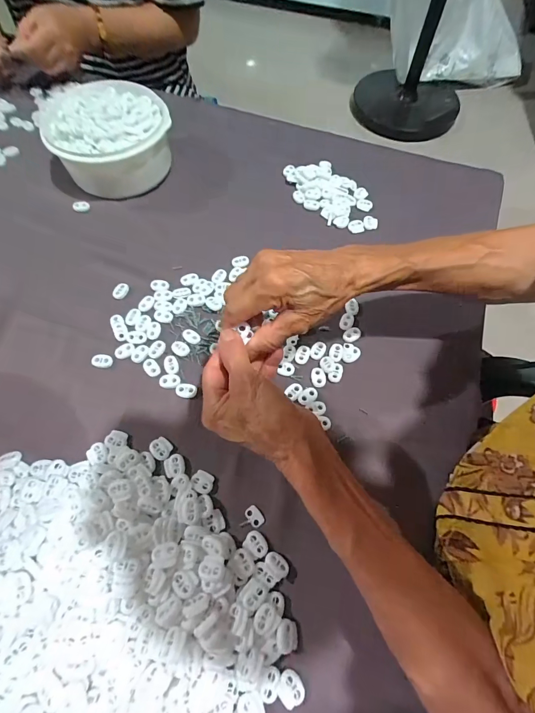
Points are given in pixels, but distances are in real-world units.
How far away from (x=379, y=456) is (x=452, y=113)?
1686 millimetres

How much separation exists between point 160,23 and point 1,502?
779 millimetres

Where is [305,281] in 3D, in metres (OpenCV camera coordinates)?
(0.028, -0.056, 0.261)

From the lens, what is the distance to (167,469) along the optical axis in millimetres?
343

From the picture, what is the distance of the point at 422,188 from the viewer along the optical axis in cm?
59.1

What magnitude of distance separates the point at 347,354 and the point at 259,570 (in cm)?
23.1

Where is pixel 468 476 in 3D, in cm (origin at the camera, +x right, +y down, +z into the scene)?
(17.3, 10.3, 30.3)

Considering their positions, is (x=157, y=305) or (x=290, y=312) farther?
(x=157, y=305)

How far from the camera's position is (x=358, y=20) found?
1622 millimetres

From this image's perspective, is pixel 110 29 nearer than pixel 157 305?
No

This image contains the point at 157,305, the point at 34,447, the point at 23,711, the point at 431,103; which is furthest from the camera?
the point at 431,103

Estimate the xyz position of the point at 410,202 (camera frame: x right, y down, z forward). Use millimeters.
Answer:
(249, -268, 614)

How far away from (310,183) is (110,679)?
56.8 cm

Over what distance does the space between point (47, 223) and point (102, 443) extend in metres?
0.322

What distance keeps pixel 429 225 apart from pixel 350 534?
0.591 meters

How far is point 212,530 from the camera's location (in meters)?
0.320

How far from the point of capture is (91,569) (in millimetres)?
282

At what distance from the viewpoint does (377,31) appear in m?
1.722

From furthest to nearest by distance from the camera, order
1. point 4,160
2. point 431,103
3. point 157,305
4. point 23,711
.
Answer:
point 431,103 > point 4,160 > point 157,305 > point 23,711

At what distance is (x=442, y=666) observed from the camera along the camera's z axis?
0.204 meters

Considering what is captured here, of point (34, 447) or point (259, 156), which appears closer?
point (34, 447)

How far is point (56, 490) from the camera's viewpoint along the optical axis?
32.3cm

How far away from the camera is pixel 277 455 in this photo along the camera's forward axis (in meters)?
0.241
